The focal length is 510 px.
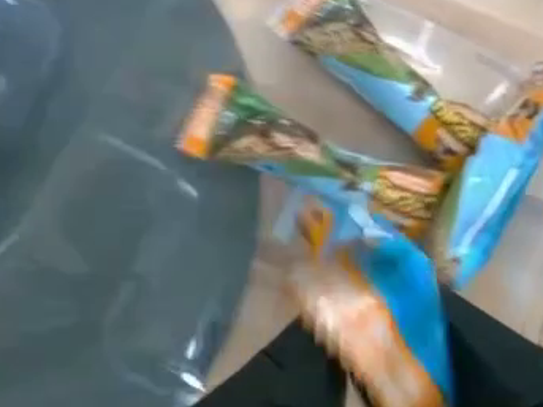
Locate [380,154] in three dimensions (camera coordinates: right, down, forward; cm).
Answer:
(5.6, -2.5, 25.9)

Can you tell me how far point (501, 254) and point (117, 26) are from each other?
22.9 centimetres

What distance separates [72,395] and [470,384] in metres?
0.220

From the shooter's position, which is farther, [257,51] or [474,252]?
[257,51]

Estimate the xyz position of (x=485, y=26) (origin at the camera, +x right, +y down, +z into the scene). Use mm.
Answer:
(116, -97, 270)

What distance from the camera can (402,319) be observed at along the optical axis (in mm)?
69

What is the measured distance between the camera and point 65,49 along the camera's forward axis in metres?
0.284

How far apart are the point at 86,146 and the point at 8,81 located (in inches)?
2.08

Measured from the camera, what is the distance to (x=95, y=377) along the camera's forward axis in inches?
9.70

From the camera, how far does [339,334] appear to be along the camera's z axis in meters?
0.072

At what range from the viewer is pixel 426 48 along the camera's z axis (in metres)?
0.270

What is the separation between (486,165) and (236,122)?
0.369 feet

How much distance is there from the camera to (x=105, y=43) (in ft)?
0.928

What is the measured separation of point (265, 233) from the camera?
10.04 inches

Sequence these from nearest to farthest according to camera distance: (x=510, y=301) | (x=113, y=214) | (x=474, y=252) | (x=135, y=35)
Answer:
(x=474, y=252), (x=510, y=301), (x=113, y=214), (x=135, y=35)

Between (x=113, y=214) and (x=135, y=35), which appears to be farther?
(x=135, y=35)

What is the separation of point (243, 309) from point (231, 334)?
0.50 inches

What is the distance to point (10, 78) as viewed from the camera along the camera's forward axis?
282 millimetres

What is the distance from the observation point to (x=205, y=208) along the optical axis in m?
0.260

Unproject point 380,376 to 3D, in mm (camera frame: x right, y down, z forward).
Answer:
(15, 23, 68)

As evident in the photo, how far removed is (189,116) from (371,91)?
0.092 m

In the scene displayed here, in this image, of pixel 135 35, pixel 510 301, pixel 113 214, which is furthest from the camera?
pixel 135 35

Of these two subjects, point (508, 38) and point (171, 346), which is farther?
point (508, 38)
